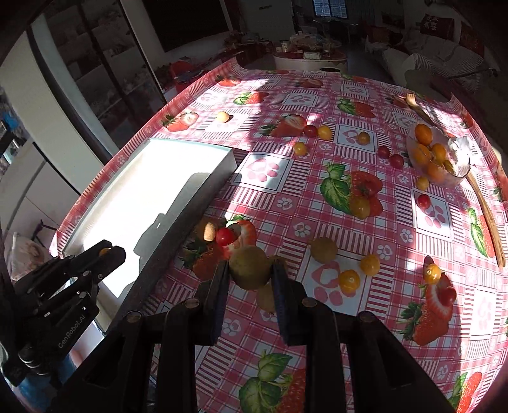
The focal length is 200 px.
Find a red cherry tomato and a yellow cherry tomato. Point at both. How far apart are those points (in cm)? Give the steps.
Red cherry tomato: at (224, 235), depth: about 20.5 cm
Yellow cherry tomato: at (369, 264), depth: about 15.2 cm
Difference in the image plane: about 13.9 cm
Depth difference = 20.5 - 15.2 = 5.3 cm
Distance = sqrt(difference in the image plane^2 + depth difference^2) = sqrt(13.9^2 + 5.3^2) = 14.9 cm
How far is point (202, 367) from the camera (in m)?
0.14
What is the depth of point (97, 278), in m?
0.12
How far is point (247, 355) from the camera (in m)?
0.15
